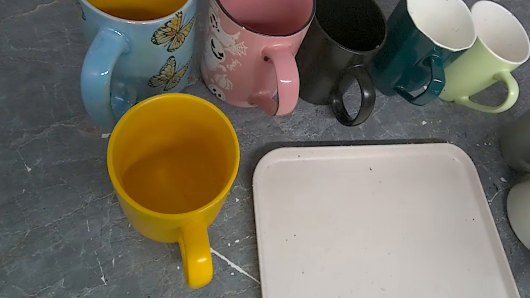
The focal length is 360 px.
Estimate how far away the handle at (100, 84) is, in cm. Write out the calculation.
Real span ≈ 6.4 cm
Edges: (93, 121), (111, 29)
Span in pixels = √((111 - 93)² + (121 - 29)²) = 94 px
Depth = focal length × real span / span in pixels = 360 × 6.4 / 94 = 24.5 cm
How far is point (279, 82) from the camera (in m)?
0.272
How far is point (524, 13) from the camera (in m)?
0.640
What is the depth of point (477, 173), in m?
0.446
